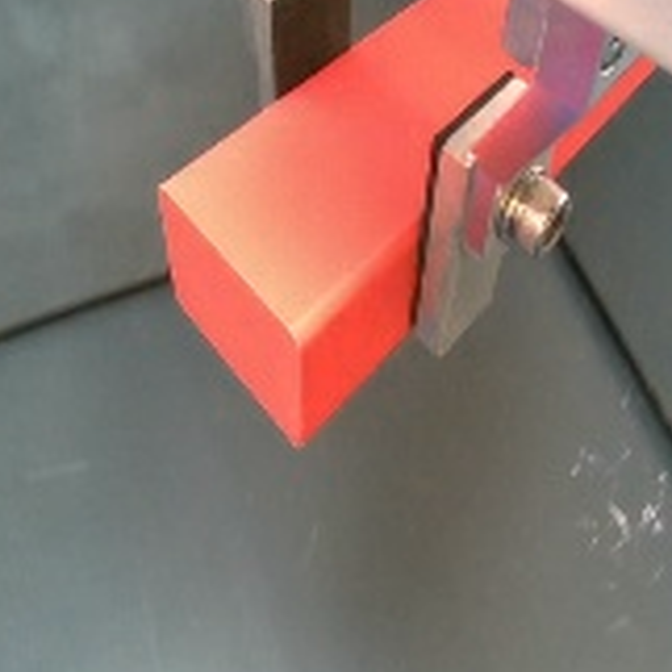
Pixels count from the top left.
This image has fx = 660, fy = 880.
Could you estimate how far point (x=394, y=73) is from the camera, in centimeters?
15.1 centimeters

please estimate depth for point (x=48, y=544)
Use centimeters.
28.9 centimeters

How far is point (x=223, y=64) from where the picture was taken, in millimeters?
345 millimeters

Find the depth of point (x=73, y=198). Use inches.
13.2 inches

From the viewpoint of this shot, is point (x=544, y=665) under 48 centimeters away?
yes

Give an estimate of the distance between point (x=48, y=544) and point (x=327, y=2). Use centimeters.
23.0 centimeters

